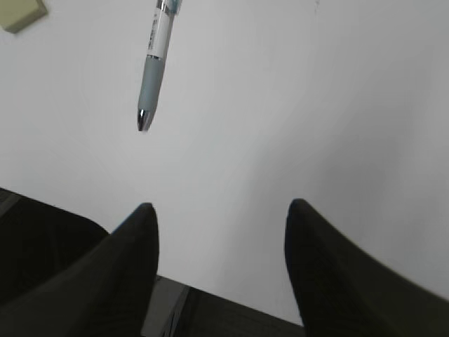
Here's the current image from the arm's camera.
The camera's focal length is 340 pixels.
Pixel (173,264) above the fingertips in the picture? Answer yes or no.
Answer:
No.
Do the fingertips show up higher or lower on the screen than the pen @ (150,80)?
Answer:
The fingertips are lower in the image.
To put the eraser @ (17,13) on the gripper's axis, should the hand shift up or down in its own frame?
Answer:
It's up.
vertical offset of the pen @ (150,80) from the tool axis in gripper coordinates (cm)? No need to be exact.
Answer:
Shift 2 cm up.
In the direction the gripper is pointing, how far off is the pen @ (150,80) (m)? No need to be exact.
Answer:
Around 0.15 m forward.
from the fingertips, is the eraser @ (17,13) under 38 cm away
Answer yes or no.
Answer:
yes
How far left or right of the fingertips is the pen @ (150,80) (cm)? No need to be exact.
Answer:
About 5 cm left.
